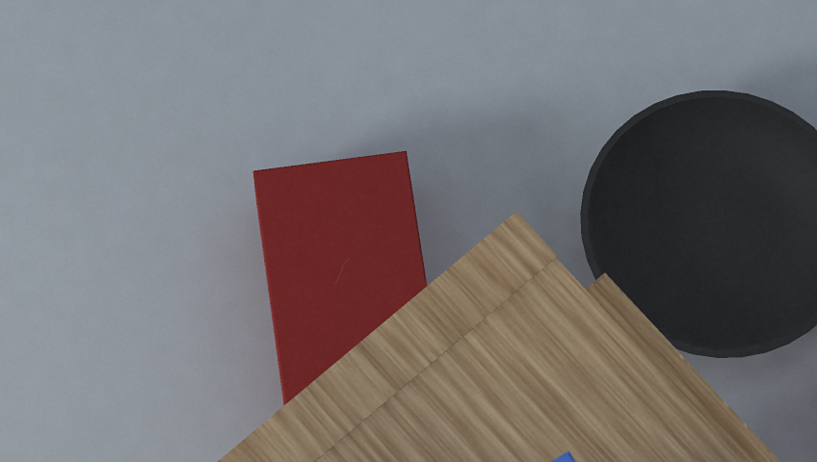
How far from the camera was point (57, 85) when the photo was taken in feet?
3.896

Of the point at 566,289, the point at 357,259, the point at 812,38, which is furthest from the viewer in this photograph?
the point at 812,38

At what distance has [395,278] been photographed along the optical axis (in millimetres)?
1123

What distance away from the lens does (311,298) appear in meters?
1.120

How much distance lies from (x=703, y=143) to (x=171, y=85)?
223 mm

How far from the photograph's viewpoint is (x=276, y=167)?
1136 millimetres

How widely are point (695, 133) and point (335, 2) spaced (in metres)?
0.162

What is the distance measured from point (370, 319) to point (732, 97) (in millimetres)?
178

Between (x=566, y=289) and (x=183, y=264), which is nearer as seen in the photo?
(x=566, y=289)

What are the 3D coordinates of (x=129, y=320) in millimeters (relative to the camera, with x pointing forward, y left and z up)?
(1157, 114, -36)

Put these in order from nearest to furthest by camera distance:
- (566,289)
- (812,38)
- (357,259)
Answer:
(566,289) → (357,259) → (812,38)

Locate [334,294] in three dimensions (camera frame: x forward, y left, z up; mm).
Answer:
(1120, 29, -25)

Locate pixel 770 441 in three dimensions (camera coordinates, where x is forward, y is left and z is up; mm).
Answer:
(1147, -146, -85)

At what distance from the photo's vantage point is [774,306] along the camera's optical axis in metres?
1.157

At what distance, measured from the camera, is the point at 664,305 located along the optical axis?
1157mm

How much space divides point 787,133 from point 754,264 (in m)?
0.055

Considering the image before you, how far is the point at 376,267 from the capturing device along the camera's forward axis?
1124mm

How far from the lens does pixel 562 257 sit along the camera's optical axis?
3.835 ft

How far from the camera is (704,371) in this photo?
1156 mm

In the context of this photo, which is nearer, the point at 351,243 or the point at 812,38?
the point at 351,243

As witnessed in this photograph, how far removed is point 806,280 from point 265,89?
23.8 cm

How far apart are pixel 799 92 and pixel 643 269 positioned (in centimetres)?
10.4

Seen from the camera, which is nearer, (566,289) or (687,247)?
(566,289)
